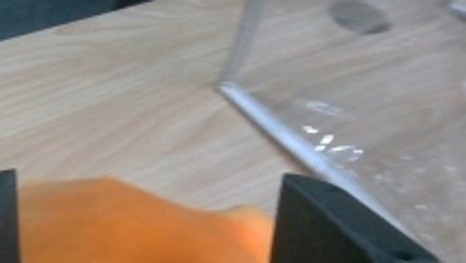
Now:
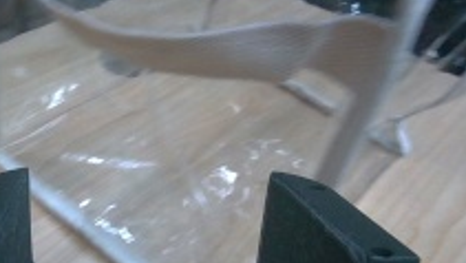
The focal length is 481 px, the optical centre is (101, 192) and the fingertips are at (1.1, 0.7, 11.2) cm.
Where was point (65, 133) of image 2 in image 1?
[299, 78]
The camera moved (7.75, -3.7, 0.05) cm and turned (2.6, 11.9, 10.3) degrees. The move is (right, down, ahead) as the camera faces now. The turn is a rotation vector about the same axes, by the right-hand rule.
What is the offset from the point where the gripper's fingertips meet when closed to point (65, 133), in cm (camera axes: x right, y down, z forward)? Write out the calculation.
Same point in image 1: (299, 78)
Lens distortion: small
Without the rotation = (299, 78) rotated by (-2.6, -11.9, -10.3) degrees = (169, 84)
Shift in x = 169 − 65 = 104 px
Pixels from centre = 169 − 101 = 68 px
Depth = (focal length × move right − pixels from centre × move ahead) ÷ shift = (481 × 7.75 − 68 × 0.05) ÷ 104 = (3727.75 − 3.4) ÷ 104 = 3724.35 ÷ 104 = 35.8 cm
Right of the camera = (x − centre x) × depth ÷ focal length = (65 − 101) × 35.8 ÷ 481 = -2.7 cm
Down from the camera = (y − centre y) × depth ÷ focal length = (133 − 192) × 35.8 ÷ 481 = -4.4 cm
From the fingertips = (right, down, depth) − fingertips = (-2.7, -4.4, 35.8) − (1.1, 0.7, 11.2) = (-3.8, -5.1, 24.6) cm
Between the fingers? no
